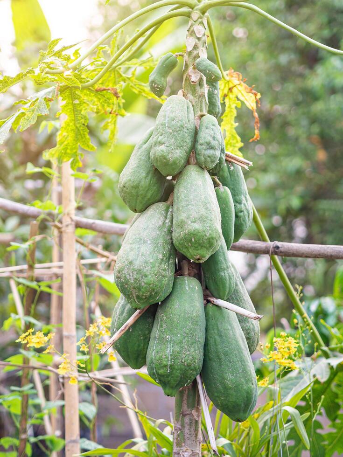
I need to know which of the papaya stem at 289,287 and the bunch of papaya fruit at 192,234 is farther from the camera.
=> the papaya stem
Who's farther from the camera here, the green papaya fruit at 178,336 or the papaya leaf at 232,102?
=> the papaya leaf
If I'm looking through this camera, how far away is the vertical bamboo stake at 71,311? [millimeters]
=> 1553 mm
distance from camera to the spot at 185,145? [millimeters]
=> 1143 mm
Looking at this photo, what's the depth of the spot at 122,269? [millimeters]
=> 1120 mm
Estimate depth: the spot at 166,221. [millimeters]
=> 1154 mm
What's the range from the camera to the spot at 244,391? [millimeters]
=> 1124 mm
